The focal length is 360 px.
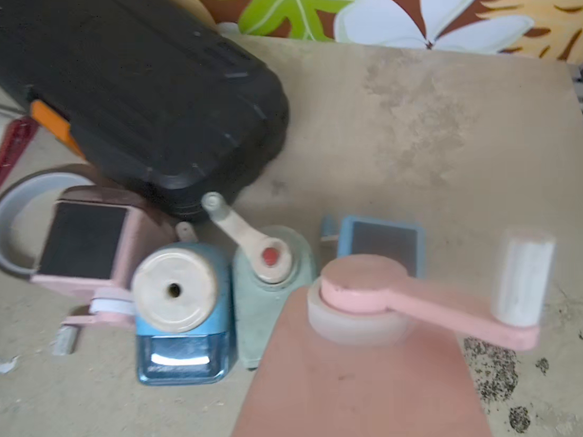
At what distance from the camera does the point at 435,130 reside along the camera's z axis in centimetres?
36.5

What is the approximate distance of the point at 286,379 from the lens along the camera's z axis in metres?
0.084

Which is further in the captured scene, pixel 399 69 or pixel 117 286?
pixel 399 69

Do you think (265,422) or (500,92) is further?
(500,92)

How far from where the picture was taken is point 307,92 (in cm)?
38.9

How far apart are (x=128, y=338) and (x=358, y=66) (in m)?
0.334

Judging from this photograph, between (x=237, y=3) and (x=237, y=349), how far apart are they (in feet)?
1.128

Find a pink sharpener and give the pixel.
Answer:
[358,422]

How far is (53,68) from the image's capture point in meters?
0.315

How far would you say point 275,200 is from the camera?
33.7cm

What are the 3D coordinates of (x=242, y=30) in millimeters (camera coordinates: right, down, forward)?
(-50, -196, 442)

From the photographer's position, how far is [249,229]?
0.759 ft

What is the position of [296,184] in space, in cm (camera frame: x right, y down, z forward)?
(0.8, -2.9, 34.3)

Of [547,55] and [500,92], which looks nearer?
[500,92]

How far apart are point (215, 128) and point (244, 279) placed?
0.113 m

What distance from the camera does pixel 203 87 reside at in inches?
11.91

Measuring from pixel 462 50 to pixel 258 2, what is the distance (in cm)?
24.6

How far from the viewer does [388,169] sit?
0.347 m
